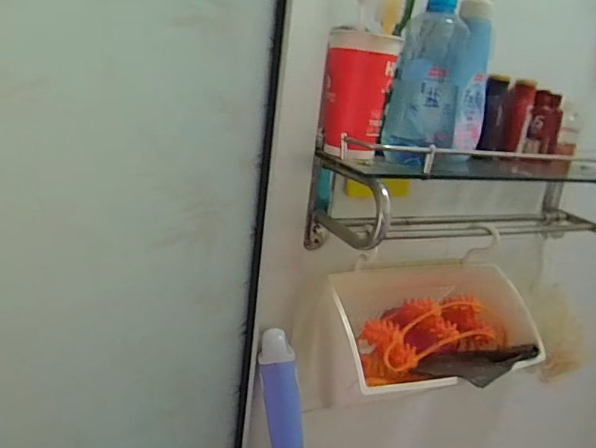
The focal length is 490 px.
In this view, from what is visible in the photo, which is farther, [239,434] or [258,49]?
[239,434]

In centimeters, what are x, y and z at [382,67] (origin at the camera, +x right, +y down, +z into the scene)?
(8.9, -16.6, 51.0)

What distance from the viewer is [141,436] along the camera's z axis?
484 millimetres

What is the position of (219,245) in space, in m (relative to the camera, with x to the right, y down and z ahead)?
(-0.077, 0.020, 0.482)

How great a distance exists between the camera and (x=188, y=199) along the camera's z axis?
44.8 centimetres

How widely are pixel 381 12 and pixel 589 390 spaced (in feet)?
4.415

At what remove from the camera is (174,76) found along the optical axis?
0.403 meters

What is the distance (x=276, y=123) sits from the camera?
0.473 m

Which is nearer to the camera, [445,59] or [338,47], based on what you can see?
[338,47]

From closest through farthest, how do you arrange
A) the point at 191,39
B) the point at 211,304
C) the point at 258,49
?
the point at 191,39 → the point at 258,49 → the point at 211,304

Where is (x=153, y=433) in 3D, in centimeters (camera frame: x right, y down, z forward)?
(-14.4, 20.7, 49.6)

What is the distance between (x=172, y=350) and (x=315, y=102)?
0.286 m

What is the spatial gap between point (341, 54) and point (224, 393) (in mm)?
393

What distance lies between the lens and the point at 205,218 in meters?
0.465

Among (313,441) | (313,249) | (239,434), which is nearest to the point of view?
(239,434)

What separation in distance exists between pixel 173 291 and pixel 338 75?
287mm

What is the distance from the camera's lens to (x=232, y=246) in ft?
1.616

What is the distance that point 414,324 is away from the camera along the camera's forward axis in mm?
658

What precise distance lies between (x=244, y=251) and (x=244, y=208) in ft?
0.153

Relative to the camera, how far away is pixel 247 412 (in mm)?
569

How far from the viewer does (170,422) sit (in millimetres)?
508

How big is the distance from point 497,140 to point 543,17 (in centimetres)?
44.0
